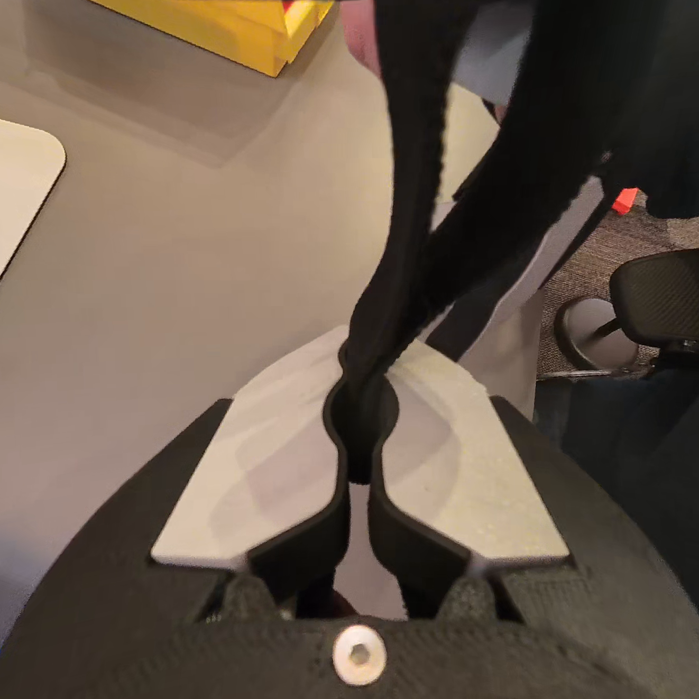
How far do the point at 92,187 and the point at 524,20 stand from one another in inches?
13.79

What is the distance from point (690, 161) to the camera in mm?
285

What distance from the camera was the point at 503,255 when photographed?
0.063 meters

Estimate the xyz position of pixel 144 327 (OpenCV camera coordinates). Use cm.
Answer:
(-14.9, -1.6, 31.6)

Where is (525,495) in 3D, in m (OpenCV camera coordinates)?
(0.030, 0.025, 0.071)

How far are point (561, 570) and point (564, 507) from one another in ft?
0.037

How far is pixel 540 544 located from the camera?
0.063 meters

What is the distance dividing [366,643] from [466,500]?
29 millimetres

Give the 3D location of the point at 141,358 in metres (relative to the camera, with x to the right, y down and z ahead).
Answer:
(-0.147, 0.007, 0.308)

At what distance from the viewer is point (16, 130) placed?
1.171 ft

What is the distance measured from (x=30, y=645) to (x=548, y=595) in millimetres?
68

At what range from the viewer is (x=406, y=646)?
49 millimetres

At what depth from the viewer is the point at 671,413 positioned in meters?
0.300

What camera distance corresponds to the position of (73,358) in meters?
0.302

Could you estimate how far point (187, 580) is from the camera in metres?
0.060

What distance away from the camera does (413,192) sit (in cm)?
5.9

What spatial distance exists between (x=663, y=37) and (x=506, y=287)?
77 mm

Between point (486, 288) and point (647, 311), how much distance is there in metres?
0.228
